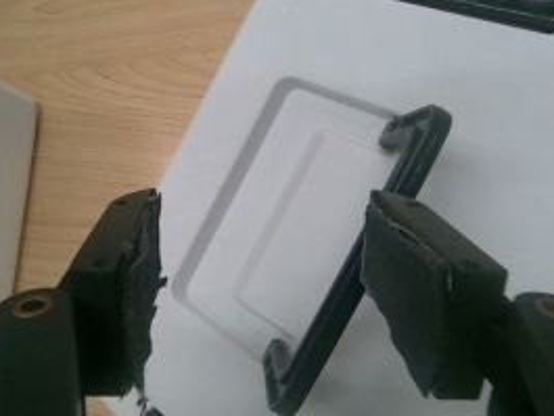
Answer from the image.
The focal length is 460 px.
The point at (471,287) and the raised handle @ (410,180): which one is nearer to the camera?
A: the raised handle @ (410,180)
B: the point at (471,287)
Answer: B: the point at (471,287)
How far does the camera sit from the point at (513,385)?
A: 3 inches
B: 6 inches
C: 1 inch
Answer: A: 3 inches
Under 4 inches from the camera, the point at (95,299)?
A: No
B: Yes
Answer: B: Yes
